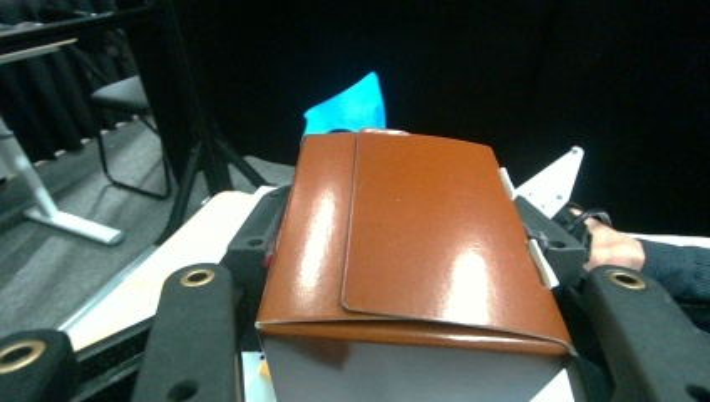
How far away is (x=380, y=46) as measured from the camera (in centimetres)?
108.0

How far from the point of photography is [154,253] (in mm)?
523

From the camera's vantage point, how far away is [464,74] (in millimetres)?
1051

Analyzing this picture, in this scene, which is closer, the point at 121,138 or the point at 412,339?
the point at 412,339

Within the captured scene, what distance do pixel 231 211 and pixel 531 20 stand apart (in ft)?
2.87

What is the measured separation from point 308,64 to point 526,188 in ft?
3.25

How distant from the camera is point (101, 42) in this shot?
137.5cm

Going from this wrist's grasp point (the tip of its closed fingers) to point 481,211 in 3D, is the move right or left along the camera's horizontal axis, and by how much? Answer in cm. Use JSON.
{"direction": "right", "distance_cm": 2.0}

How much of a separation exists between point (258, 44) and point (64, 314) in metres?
1.07

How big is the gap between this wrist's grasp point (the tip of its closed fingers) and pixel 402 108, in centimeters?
111.0

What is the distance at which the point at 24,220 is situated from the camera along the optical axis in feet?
5.02

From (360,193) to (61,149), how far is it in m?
2.50

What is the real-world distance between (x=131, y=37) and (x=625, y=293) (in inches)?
56.93

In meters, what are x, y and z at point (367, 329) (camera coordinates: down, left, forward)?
(0.023, -0.002, 0.065)

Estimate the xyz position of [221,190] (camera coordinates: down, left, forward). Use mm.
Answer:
(-50, 583, 1589)

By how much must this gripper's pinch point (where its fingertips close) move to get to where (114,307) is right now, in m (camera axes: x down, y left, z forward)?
(0.124, 0.308, 0.334)

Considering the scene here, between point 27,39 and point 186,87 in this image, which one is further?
point 186,87

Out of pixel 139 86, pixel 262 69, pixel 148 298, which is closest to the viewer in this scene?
pixel 148 298

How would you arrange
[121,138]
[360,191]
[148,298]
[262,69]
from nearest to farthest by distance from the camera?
[360,191] → [148,298] → [262,69] → [121,138]

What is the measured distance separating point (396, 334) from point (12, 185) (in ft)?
7.60

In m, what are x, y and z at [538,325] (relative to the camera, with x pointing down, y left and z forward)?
(0.023, -0.033, 0.066)

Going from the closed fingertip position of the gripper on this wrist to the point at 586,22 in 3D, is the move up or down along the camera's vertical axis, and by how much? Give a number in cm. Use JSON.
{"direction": "up", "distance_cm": 44.9}

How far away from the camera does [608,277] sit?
2.76 inches

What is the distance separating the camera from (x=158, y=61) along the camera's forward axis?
49.26 inches

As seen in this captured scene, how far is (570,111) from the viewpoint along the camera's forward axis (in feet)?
3.34

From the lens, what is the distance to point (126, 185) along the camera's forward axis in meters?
1.71

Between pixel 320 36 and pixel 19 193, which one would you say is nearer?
pixel 320 36
